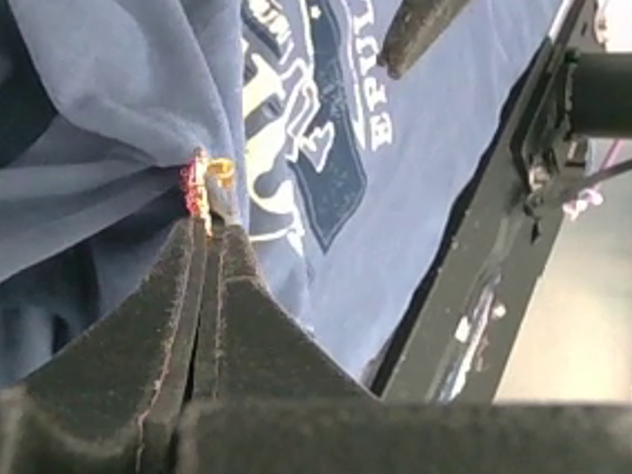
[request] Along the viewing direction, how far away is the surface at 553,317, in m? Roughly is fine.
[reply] roughly 0.68 meters
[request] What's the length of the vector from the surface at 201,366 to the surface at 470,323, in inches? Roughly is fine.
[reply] roughly 18 inches
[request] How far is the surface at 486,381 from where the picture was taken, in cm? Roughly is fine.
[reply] roughly 57 centimeters
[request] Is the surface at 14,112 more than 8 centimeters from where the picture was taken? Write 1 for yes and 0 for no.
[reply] 1
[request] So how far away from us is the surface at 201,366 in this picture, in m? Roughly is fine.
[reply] roughly 0.09 meters
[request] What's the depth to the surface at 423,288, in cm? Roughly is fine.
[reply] roughly 50 centimeters
